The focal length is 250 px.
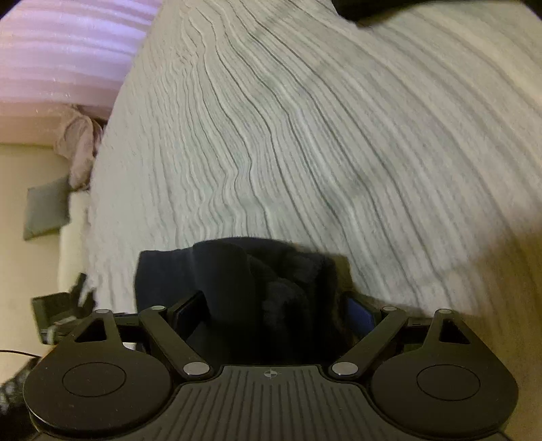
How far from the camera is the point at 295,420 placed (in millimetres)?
41

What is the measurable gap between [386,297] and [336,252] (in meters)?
0.040

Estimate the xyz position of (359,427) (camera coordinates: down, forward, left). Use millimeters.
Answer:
(39, 38, -18)

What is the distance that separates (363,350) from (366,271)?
0.242ft

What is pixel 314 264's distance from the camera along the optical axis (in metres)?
0.129

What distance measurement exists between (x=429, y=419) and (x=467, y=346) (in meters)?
0.034

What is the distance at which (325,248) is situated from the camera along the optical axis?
0.151 meters

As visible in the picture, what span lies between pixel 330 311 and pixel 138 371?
9.7 centimetres

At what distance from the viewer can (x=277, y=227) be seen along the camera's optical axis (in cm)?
17.7

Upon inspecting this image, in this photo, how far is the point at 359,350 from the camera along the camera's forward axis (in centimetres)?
6.5

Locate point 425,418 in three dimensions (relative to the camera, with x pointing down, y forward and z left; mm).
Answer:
(39, 36, -33)

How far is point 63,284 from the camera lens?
1.158m

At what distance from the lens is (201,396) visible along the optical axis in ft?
0.150

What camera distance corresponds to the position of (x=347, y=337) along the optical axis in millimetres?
117

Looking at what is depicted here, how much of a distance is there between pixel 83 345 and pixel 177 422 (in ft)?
0.130

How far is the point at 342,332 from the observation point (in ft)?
0.391

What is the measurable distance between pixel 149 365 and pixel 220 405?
0.023 m

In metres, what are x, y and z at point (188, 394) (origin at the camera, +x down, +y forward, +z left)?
(0.035, 0.046, 0.018)
